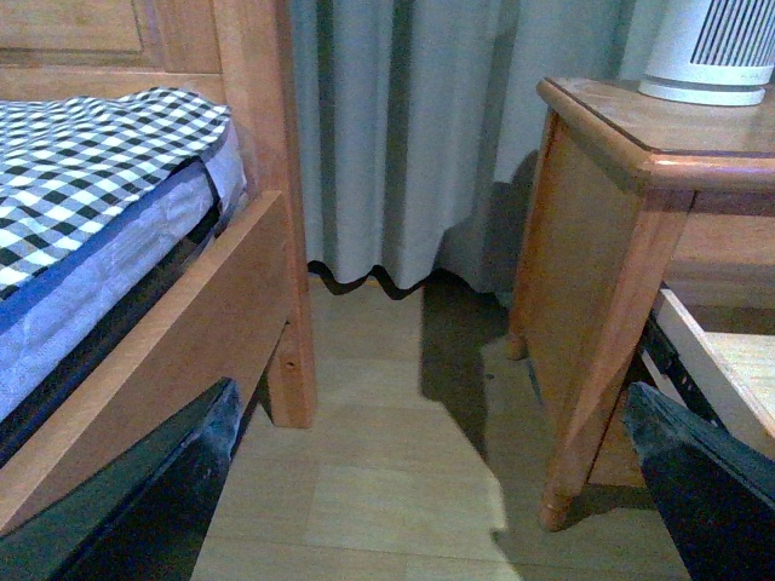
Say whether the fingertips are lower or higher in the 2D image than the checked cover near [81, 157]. In the 2D image, the fingertips appear lower than the checked cover near [81, 157].
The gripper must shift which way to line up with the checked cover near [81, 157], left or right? Looks like left.
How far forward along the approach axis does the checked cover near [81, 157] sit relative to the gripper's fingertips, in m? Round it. Approx. 0.25m.
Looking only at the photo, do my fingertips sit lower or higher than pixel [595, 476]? In the photo, the fingertips appear higher than pixel [595, 476].
